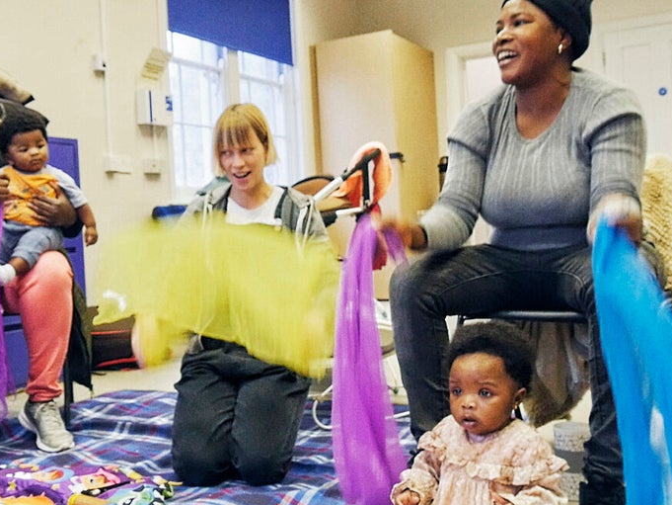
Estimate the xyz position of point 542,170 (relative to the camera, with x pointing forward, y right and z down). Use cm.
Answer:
(162, 41, -16)

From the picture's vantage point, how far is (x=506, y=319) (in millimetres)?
1633

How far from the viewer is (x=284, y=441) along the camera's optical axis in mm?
1857

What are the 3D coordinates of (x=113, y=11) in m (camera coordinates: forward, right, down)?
(4.32, -1.24, -1.34)

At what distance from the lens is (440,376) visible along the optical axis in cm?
157

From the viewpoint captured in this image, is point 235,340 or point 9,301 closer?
point 235,340

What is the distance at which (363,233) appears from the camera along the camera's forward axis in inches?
62.7

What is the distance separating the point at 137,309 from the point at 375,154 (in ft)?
2.32

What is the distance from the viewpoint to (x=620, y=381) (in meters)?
1.14

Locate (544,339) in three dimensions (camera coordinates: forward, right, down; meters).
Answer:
(1.74, 0.45, 0.19)

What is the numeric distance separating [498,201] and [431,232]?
0.53 ft

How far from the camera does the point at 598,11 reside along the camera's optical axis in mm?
6374

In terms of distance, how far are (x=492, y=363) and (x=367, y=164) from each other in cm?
73

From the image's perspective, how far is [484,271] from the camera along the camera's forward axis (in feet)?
5.36

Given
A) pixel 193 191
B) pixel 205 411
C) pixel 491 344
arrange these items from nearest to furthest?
1. pixel 491 344
2. pixel 205 411
3. pixel 193 191

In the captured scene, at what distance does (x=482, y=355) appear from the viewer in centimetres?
133

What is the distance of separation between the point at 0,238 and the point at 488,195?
1327 mm

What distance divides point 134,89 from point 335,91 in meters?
2.25

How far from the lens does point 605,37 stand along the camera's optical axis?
20.9 feet

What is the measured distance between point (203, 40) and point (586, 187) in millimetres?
3947

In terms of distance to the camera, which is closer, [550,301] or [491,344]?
[491,344]

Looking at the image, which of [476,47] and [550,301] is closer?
[550,301]

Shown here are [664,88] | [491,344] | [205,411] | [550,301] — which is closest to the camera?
[491,344]
